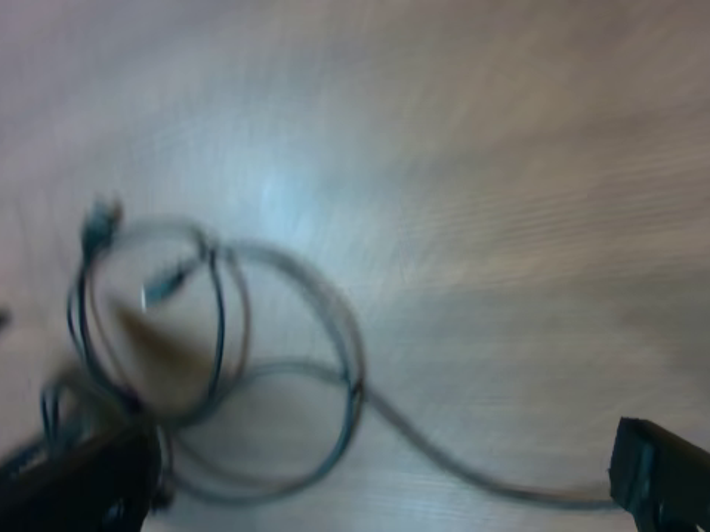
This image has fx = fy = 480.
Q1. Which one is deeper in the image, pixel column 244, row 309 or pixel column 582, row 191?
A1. pixel column 244, row 309

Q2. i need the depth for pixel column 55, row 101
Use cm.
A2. 31.7

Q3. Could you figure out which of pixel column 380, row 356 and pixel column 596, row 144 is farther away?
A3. pixel column 380, row 356

